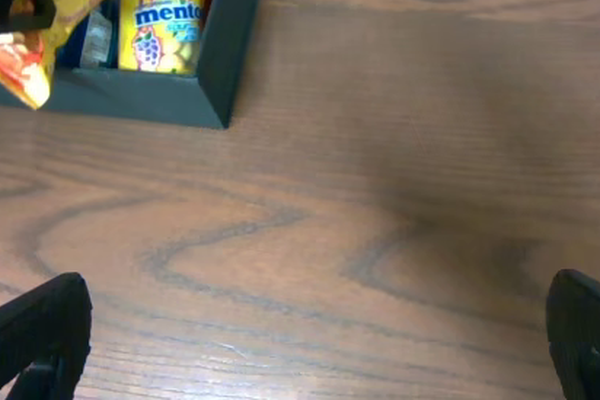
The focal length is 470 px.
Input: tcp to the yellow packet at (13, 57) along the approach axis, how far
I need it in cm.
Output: Roughly 18.3 centimetres ahead of the tips.
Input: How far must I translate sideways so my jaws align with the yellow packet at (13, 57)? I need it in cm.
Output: 16.8 centimetres to the left, more or less.
